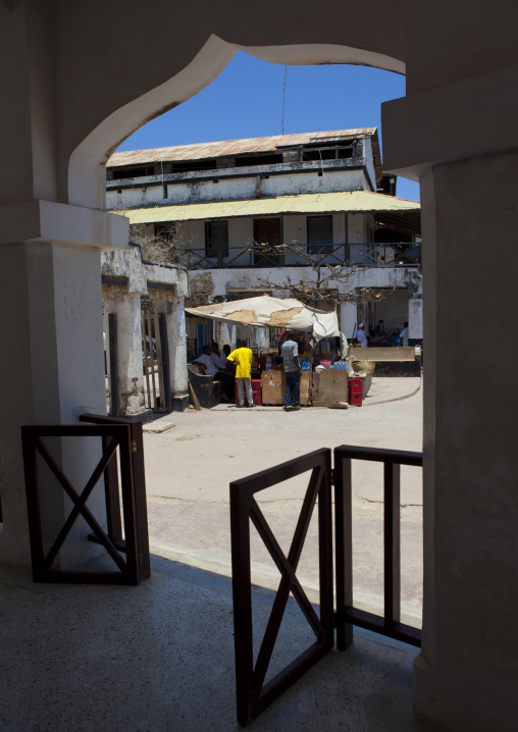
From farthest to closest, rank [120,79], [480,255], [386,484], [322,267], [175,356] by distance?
1. [322,267]
2. [175,356]
3. [120,79]
4. [386,484]
5. [480,255]

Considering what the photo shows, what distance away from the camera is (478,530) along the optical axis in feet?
7.06

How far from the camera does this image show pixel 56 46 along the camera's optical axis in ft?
12.0

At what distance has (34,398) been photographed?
12.3 ft

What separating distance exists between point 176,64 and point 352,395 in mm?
9940

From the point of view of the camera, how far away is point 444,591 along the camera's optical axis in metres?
2.27

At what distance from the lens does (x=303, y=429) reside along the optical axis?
9906 mm

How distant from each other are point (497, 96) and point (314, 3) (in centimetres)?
124

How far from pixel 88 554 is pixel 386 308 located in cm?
2707

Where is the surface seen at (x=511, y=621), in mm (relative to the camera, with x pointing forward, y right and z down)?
(2107, 903, 914)

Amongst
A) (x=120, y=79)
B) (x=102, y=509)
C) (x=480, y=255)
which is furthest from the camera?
(x=102, y=509)

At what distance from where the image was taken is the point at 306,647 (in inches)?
114

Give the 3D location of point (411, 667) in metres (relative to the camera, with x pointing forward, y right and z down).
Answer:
(2.73, 0.71, 1.40)

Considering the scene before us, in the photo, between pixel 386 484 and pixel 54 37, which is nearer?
pixel 386 484

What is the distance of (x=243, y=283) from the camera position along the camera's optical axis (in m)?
24.0

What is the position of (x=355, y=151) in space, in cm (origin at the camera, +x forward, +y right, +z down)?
(2452, 401, -894)

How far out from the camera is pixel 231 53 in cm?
323

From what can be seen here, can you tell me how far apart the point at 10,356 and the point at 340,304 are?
1980 cm

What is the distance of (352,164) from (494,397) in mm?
23887

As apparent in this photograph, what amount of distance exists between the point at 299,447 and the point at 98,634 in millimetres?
5578

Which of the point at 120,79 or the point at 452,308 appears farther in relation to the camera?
the point at 120,79

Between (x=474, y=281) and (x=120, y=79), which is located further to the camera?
(x=120, y=79)

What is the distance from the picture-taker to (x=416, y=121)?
2.18 m
